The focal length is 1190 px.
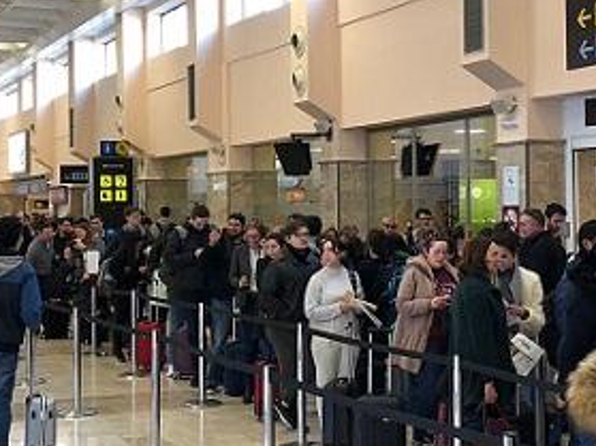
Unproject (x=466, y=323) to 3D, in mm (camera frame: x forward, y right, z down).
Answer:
(7055, 1010, 601)

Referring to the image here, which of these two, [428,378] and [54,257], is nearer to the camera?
[428,378]

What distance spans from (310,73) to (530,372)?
1091 centimetres

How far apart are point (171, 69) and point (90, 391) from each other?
12801mm

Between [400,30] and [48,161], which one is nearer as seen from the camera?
[400,30]

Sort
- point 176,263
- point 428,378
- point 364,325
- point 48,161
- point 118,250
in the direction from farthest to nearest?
point 48,161 > point 118,250 > point 176,263 > point 364,325 > point 428,378

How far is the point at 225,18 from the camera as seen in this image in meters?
22.0

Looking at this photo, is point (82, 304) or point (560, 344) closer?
point (560, 344)

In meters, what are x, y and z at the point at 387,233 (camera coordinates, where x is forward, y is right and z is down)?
(11.48, 0.87, 0.10)

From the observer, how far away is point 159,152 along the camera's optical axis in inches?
997

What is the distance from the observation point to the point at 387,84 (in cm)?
1656

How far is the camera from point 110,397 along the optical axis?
472 inches

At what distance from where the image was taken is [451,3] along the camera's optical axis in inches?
587

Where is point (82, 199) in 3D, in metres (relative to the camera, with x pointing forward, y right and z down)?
(29.66, -5.36, -0.58)

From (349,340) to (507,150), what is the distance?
5800 millimetres

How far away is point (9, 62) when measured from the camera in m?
34.0

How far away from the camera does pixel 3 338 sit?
27.2 ft

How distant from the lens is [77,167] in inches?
1069

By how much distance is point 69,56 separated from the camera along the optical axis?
30335 mm

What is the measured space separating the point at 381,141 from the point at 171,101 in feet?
25.7

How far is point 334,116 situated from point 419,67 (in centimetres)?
252

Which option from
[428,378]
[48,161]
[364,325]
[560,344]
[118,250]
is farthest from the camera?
[48,161]

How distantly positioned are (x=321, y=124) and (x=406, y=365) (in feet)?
33.8
